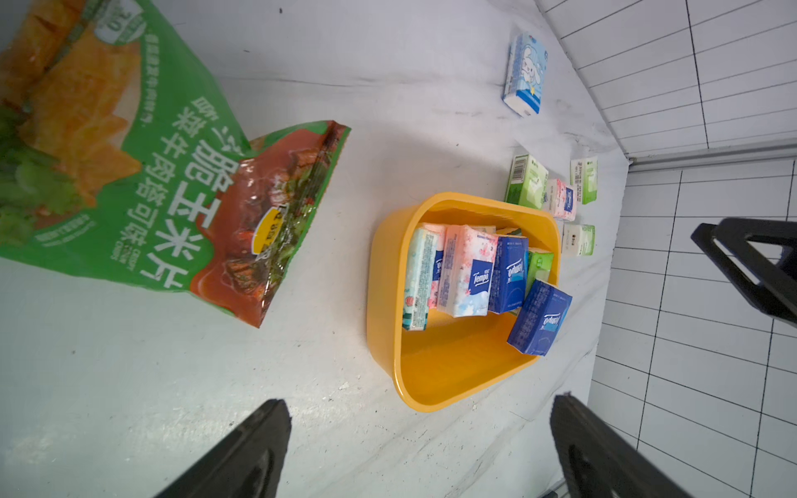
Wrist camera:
Looking down the gripper's axis, how far ahead of the tips is the box @ (543, 312)?

The forward distance from the fingertips along the tool axis to the box @ (543, 312) is 6.7 inches.

From the fingertips, how would one move along the gripper's axes to arrive at the snack bag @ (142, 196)?

The displacement from the fingertips to the snack bag in the end-effector frame is 4.5 inches to the left, 2.1 inches up and 2.1 inches forward.

Is the box @ (543, 312) left or right of the gripper, and by how much?

Seen from the wrist camera, the box @ (543, 312) is offset from the fingertips by 5.3 inches to the right.

